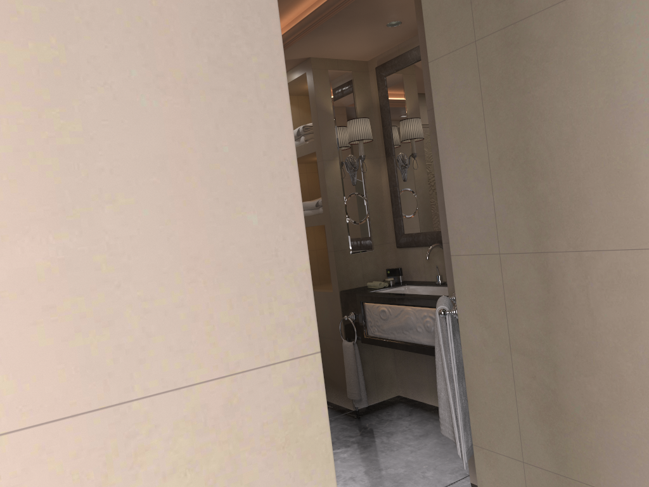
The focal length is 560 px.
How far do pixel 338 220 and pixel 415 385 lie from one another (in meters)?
1.30

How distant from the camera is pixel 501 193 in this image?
5.40 feet

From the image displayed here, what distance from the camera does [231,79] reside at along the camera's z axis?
23.4 inches

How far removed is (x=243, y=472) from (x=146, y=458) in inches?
4.1

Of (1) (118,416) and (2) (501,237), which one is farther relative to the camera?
(2) (501,237)

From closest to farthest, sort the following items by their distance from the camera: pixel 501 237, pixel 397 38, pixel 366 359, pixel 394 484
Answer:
pixel 501 237
pixel 394 484
pixel 397 38
pixel 366 359

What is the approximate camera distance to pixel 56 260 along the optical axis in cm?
50

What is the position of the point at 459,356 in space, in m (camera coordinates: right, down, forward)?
(0.55, 0.46, 2.29)

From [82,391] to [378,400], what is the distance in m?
3.78

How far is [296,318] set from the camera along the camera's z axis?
0.62 meters

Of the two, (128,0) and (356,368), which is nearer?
(128,0)

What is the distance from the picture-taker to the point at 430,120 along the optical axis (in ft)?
8.72

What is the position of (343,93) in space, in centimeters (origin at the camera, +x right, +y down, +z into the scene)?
(13, -108, 404)

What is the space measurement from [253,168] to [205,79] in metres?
0.10

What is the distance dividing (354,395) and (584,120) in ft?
8.95

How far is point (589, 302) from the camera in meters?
1.45

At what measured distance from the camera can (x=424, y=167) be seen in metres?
3.76

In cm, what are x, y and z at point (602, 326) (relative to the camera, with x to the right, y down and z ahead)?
(71, 21, 143)

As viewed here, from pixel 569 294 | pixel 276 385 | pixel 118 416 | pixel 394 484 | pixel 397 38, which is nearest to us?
pixel 118 416

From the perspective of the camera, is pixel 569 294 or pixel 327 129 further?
pixel 327 129

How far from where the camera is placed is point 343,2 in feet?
10.1

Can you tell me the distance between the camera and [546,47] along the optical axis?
1.47 metres

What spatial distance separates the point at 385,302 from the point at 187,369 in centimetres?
294
